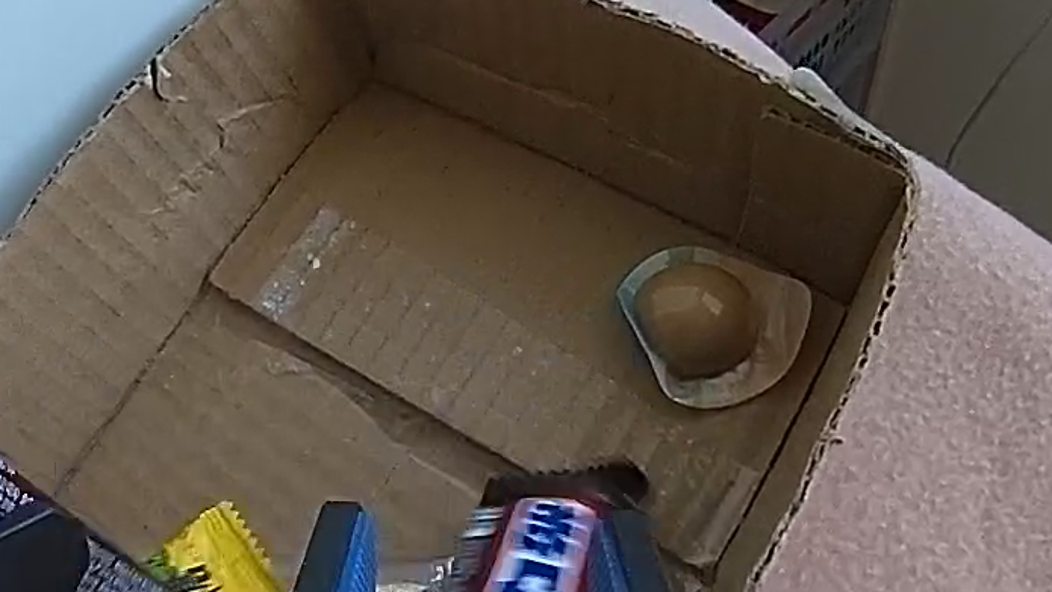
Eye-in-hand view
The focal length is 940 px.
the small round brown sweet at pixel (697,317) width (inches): 1.0
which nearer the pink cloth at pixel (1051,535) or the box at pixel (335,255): pink cloth
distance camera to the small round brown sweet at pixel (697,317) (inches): 8.1
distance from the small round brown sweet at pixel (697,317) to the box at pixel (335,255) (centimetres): 9.7
